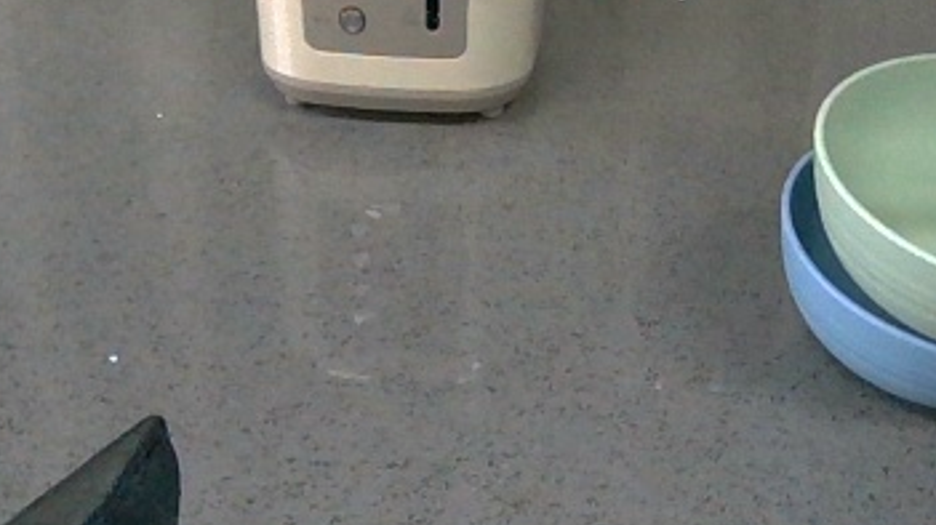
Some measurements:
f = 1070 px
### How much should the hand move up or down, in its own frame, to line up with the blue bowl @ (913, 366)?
The gripper should go 0.155 meters down.

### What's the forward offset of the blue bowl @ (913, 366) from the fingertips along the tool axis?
About 0.219 meters, forward only.

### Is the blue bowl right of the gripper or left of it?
I'd say right.

